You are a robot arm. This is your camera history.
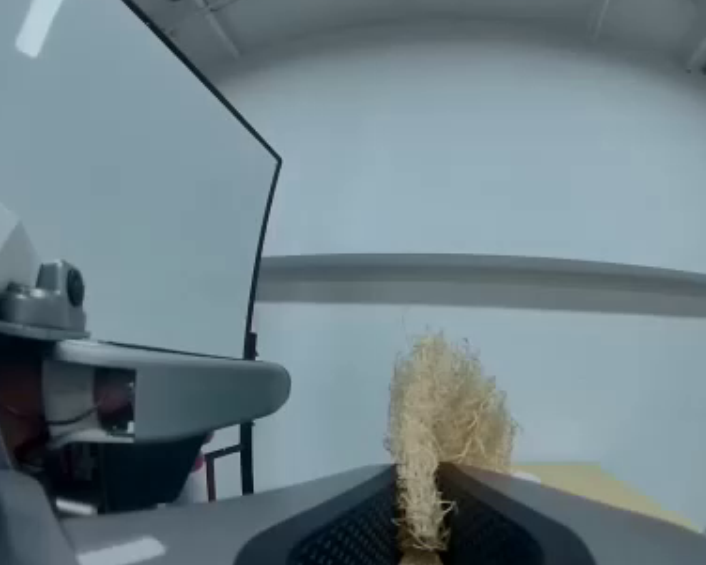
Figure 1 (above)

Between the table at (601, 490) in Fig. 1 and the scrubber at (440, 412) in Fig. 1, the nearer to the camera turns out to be the scrubber.
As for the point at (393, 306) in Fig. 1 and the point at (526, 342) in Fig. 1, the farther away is the point at (393, 306) in Fig. 1.
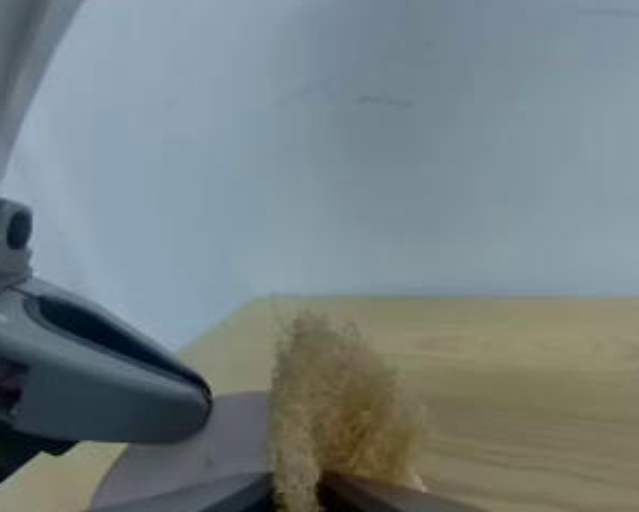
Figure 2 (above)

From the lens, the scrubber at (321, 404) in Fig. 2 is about 0.107 m away.
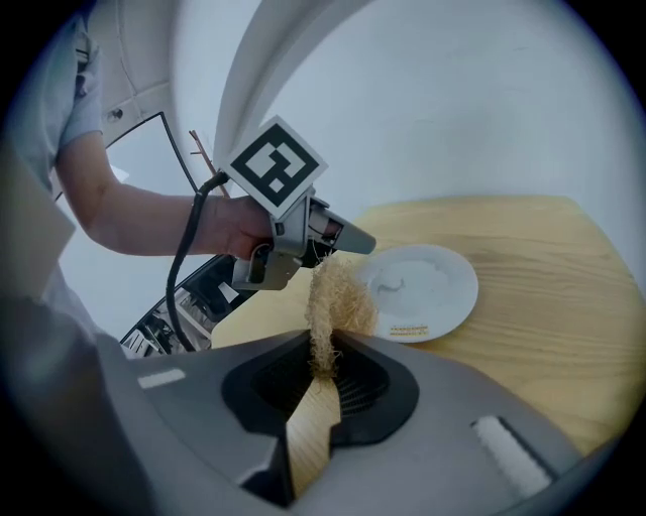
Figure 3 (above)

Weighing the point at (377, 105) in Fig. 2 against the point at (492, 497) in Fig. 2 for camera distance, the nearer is the point at (492, 497) in Fig. 2.
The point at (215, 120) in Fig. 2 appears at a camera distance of 0.408 m.
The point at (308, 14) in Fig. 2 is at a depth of 0.298 m.
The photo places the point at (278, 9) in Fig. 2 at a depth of 0.309 m.
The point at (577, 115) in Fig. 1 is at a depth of 0.934 m.
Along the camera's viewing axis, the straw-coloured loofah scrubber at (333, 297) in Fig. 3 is 0.114 m out.
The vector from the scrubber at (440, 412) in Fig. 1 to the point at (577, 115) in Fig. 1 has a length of 1.480 m.
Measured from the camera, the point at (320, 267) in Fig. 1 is 1.230 m away.
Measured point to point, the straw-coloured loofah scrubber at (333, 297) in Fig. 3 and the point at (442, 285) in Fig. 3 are 0.134 m apart.
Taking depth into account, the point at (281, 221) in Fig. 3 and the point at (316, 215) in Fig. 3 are 0.040 m apart.
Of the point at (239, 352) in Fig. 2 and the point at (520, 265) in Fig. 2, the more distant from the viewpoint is the point at (239, 352) in Fig. 2.
